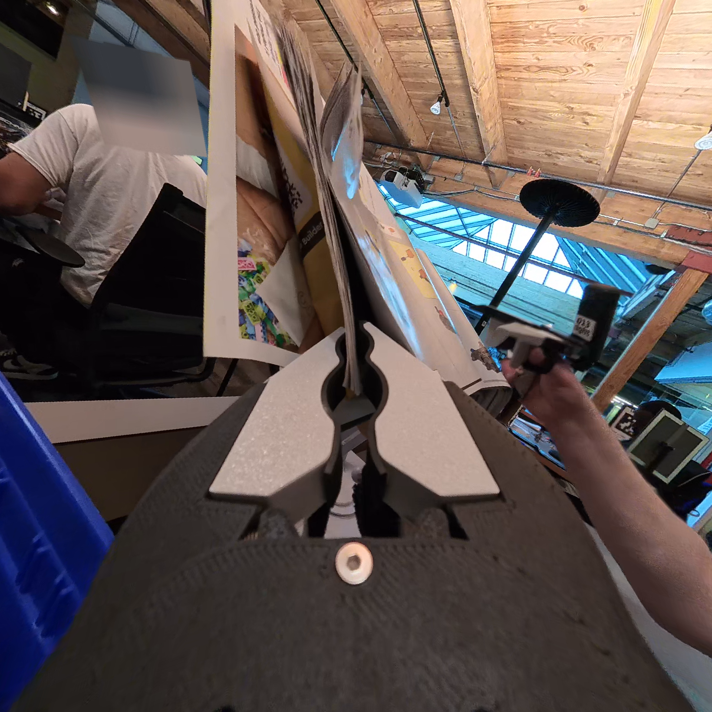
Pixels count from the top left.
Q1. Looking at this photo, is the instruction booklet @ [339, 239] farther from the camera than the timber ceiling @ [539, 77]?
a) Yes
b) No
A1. b

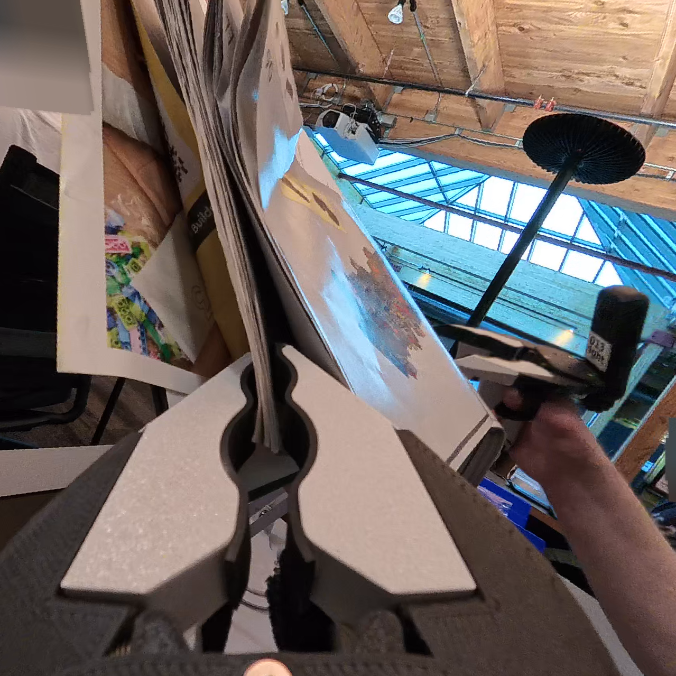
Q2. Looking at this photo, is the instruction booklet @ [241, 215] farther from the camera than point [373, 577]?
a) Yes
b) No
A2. a

